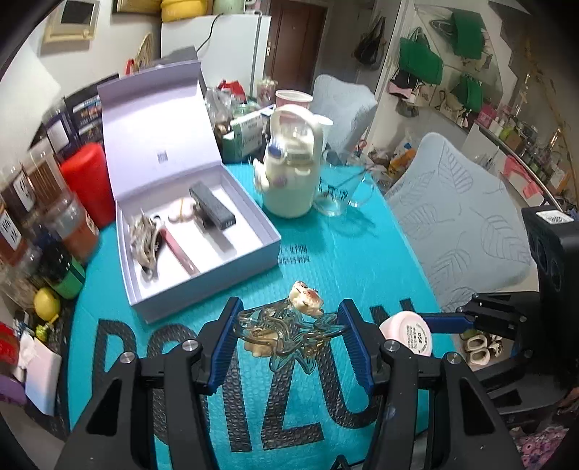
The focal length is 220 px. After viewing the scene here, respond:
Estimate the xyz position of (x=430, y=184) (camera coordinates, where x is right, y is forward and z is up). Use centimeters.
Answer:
(36.4, 46.9, 15.5)

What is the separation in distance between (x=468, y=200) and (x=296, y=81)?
392.4 centimetres

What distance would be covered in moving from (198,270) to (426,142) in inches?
24.08

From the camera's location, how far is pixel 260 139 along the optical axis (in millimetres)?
544

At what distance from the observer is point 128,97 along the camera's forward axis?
289mm

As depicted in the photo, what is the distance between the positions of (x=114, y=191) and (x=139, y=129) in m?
0.128

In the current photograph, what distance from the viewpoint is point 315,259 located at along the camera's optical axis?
35.9cm

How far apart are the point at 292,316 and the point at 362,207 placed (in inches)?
16.21

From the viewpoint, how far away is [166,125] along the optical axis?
0.339 meters

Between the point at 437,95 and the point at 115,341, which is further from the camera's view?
the point at 437,95

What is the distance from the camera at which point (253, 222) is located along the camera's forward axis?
36.4 centimetres

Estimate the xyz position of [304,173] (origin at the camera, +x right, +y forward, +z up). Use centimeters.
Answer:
(2.4, 31.8, 10.6)

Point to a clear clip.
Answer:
(286,325)

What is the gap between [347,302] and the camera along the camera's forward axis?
110mm

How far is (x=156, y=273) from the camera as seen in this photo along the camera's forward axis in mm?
294

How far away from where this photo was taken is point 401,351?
69 millimetres

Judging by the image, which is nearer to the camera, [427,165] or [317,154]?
[317,154]

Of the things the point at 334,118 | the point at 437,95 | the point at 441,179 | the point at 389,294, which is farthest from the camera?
the point at 437,95
